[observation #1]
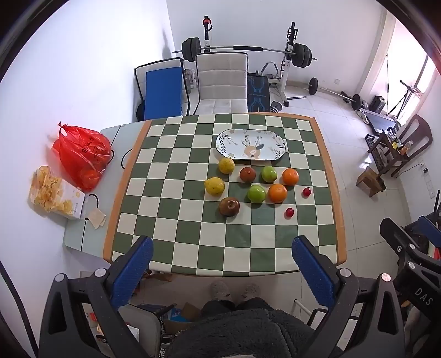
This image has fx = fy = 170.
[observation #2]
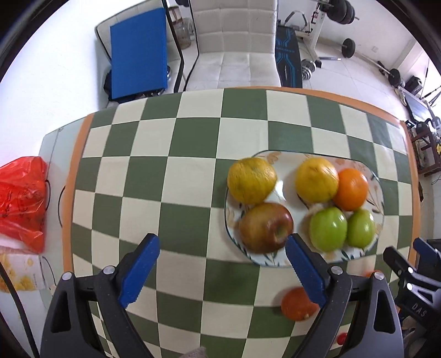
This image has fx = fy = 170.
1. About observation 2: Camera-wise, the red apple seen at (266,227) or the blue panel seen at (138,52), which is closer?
the red apple
